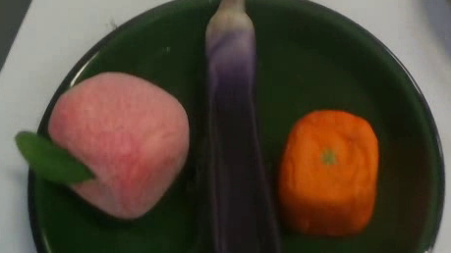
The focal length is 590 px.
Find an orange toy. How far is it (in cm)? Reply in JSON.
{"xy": [329, 172], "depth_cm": 30.3}
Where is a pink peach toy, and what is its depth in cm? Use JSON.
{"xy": [118, 143], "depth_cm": 29.3}
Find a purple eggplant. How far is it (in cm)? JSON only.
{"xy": [237, 174], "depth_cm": 32.0}
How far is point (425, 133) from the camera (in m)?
0.340
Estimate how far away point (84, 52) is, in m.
0.376
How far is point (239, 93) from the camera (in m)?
0.339
